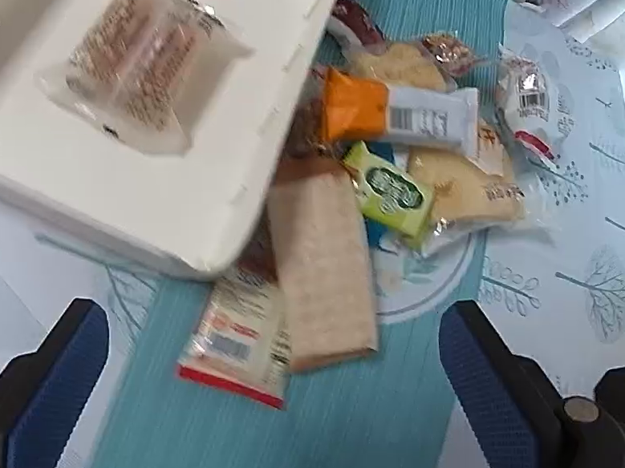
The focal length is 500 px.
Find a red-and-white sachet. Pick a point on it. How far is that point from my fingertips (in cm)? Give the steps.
Where the fingertips would meet: at (267, 306), depth ≈ 13.1 cm
Red-and-white sachet: at (237, 342), depth ≈ 28.5 cm
Forward = object depth - fingertip depth = 28.5 - 13.1 = 15.4 cm
Right of the fingertips ≈ -1.9 cm
Down from the fingertips ≈ 6.4 cm
Total distance = √(forward² + right² + down²) = √(15.4² + (-1.9)² + 6.4²) = 16.8 cm
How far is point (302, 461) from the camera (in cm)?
28.3
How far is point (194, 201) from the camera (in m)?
0.325
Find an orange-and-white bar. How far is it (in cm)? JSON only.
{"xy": [396, 115], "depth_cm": 32.6}
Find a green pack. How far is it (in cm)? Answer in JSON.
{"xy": [387, 191], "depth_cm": 32.2}
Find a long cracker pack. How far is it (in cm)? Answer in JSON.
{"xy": [322, 266], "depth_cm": 29.7}
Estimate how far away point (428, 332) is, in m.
0.338
